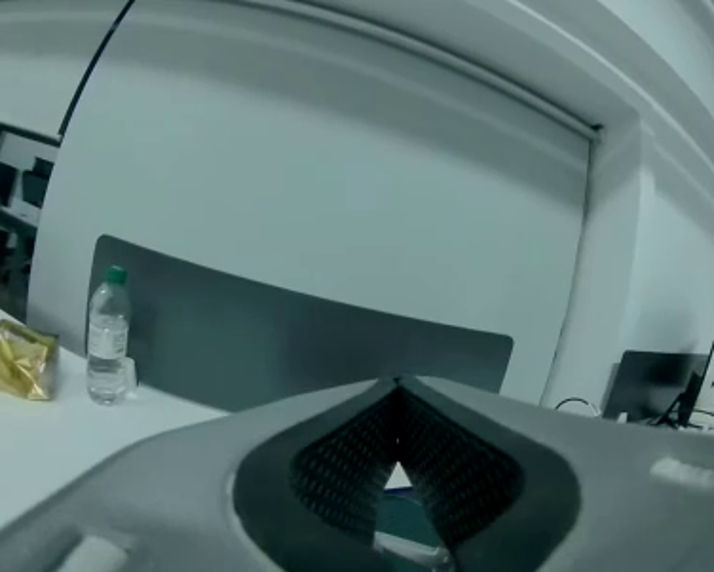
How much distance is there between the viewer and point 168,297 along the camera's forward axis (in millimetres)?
463

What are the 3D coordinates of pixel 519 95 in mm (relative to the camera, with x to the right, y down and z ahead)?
(532, -629, 724)

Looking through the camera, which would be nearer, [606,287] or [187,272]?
[187,272]

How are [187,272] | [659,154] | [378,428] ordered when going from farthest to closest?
1. [659,154]
2. [187,272]
3. [378,428]

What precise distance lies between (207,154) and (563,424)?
2.838 ft

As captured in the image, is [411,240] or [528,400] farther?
[528,400]

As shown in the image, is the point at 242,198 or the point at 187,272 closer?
the point at 187,272

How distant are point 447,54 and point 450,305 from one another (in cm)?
78.2

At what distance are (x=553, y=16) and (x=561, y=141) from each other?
0.445 metres

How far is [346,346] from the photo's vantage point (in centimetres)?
50.4

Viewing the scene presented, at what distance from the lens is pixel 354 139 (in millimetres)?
721

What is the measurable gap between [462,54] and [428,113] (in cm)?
26.1

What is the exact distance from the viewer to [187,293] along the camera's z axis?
0.465m

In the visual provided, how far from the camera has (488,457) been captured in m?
0.065

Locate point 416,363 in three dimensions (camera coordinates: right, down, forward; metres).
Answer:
(0.107, 0.146, 0.522)

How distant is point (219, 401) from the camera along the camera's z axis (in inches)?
19.84

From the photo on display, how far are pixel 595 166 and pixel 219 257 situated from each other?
1.301 metres

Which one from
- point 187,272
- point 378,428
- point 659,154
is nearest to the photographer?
point 378,428

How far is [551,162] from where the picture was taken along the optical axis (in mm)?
786

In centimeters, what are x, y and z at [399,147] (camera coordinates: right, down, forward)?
(11.3, -38.9, 73.5)

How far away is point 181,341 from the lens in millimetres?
478

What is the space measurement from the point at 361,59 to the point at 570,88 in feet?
2.315

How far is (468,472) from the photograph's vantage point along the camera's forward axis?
73 mm
